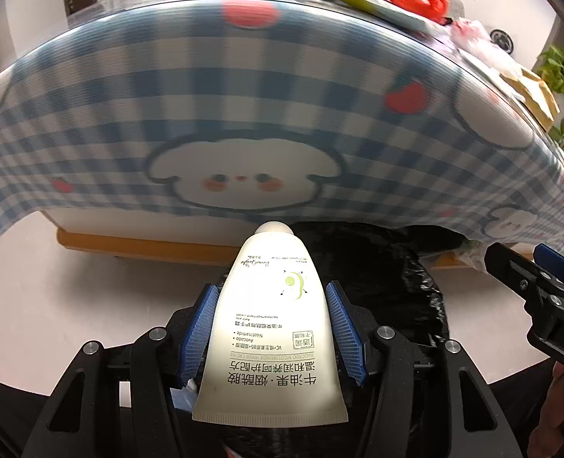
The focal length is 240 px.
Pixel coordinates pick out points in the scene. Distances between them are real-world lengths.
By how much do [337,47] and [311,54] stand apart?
0.011 metres

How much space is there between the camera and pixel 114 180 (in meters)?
0.139

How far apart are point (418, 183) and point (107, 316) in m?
0.570

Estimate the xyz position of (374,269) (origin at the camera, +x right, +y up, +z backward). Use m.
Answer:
(0.118, -0.051, -0.286)

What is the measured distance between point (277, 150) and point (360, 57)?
0.068m

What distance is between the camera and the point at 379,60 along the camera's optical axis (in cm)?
7.6

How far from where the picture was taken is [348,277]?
0.322 meters

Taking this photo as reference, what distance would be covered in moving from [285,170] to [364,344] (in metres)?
0.106

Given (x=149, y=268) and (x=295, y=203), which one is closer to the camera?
(x=295, y=203)

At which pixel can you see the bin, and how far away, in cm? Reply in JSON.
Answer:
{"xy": [408, 279], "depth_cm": 25.3}

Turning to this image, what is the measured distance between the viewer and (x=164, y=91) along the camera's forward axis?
3.40 inches

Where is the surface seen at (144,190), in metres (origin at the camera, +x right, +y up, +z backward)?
(-0.100, 0.029, -0.153)

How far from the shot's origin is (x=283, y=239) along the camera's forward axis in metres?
0.133

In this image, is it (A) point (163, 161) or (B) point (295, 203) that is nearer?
(A) point (163, 161)

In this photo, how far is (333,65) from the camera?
81mm

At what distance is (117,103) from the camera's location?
0.085 meters

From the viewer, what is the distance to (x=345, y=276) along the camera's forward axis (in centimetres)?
32.3

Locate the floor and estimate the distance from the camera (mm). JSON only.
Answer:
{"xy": [78, 286], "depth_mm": 395}
